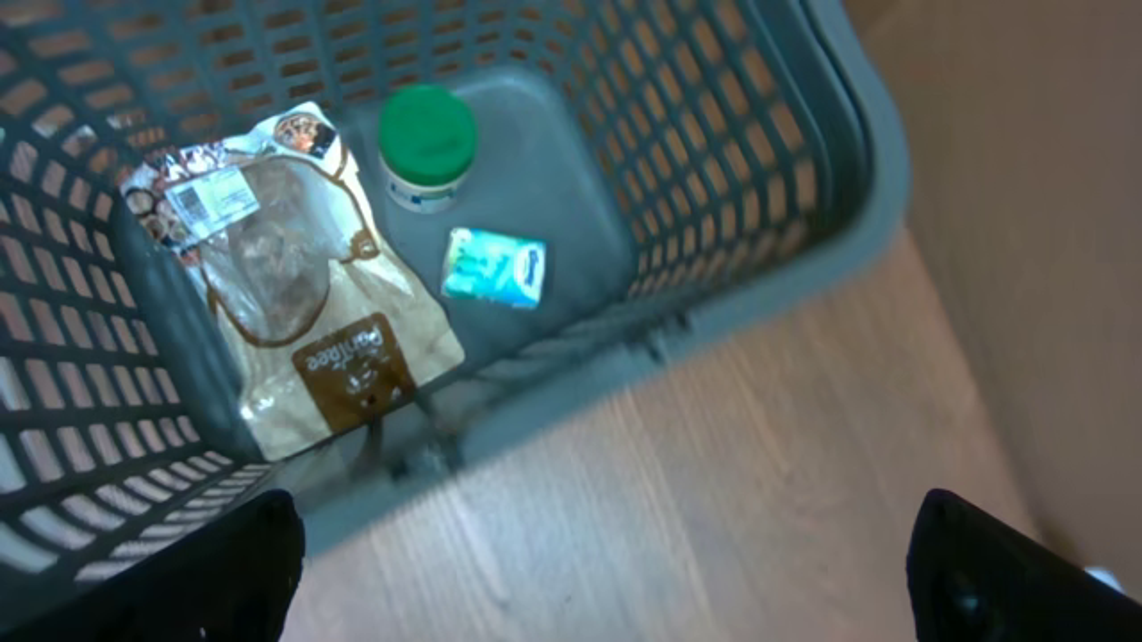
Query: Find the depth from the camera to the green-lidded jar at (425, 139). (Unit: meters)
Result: 0.390m
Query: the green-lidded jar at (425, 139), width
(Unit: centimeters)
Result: 6.1cm
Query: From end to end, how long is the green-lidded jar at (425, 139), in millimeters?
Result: 93mm
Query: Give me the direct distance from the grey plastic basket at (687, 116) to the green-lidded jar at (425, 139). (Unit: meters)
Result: 0.176m
